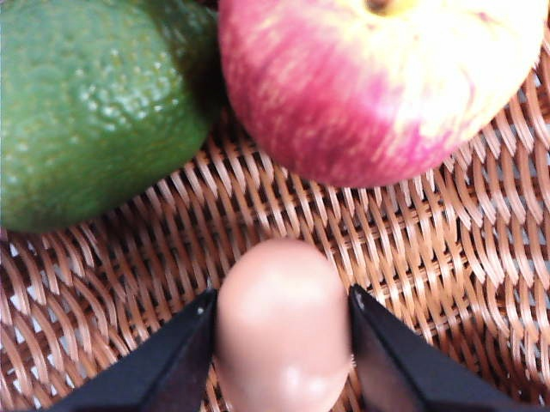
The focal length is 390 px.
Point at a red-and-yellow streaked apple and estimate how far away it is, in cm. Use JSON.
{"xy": [378, 86], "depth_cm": 6.9}
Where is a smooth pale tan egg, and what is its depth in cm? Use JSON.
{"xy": [283, 330], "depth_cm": 10.7}
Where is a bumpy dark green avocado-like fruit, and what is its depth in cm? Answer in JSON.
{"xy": [87, 103], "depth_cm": 8.6}
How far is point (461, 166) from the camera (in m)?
0.13
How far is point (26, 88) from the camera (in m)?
0.08
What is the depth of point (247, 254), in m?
0.12
